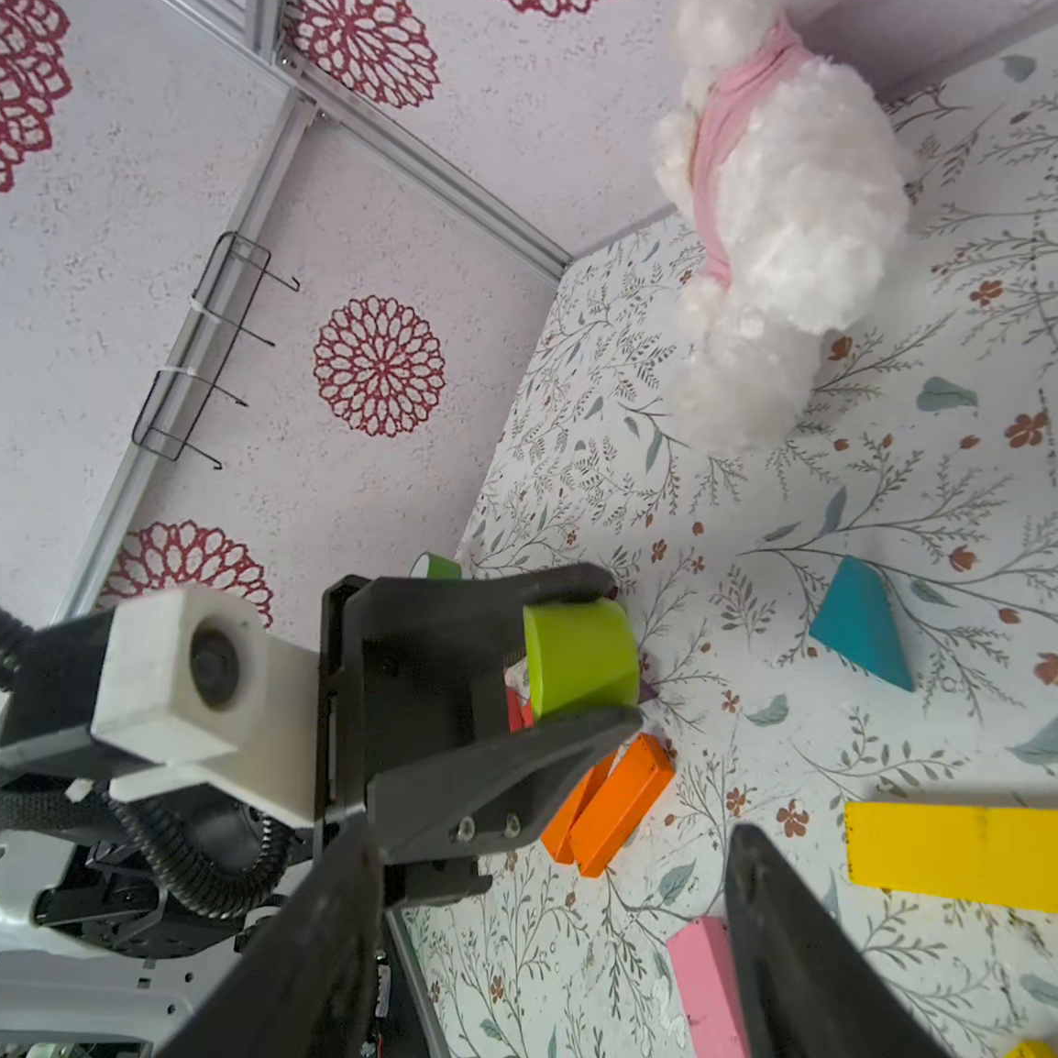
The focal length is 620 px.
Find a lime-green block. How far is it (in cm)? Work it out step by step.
Position in the image: (580, 643)
Opposite edges: (528, 664), (636, 654)
Size in the image = sqrt((636 - 528)^2 + (664 - 654)^2) = 108 px
Physical size: about 3.1 cm
Depth = focal length * physical size / size in the image = 620 * 3.1 / 108 = 17.8 cm
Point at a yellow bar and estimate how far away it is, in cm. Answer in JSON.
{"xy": [1039, 860], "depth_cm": 21.0}
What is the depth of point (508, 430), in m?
0.801
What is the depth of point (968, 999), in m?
0.225
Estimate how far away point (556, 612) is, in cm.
18.3
